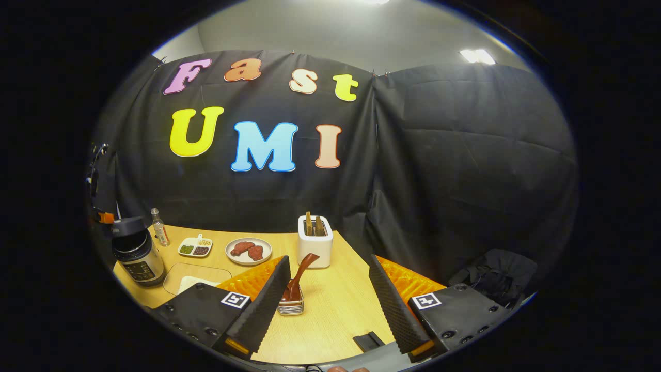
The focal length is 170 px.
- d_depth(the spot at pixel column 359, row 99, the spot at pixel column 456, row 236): 0.435 m
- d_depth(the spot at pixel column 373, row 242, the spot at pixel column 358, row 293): 0.629 m
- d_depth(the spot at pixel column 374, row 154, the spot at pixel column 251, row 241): 0.454 m
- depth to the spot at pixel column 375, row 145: 1.114 m
